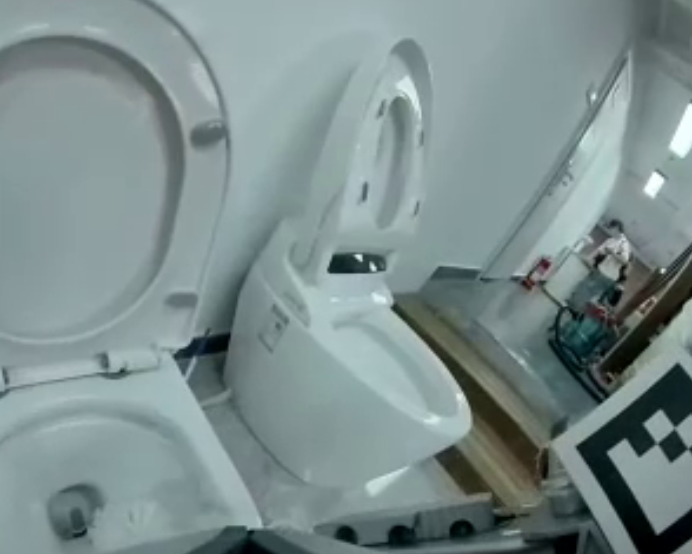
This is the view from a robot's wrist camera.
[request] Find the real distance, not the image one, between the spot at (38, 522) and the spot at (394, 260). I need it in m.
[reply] about 1.008 metres
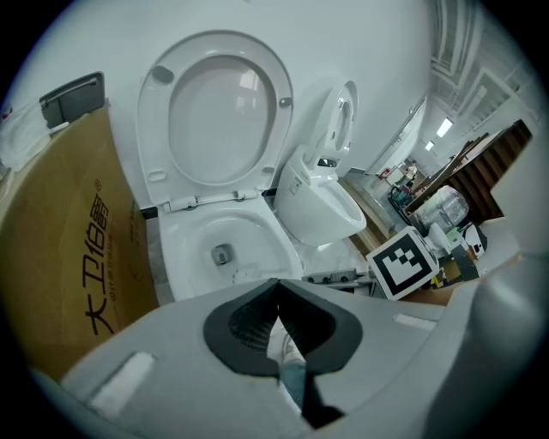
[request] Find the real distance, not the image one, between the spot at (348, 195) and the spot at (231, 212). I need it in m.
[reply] about 0.837 metres
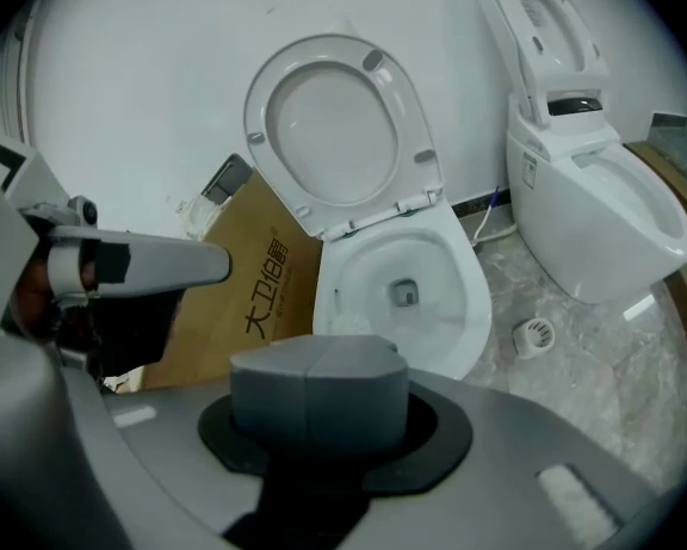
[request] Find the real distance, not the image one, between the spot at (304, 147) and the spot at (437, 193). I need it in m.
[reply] about 0.302 metres
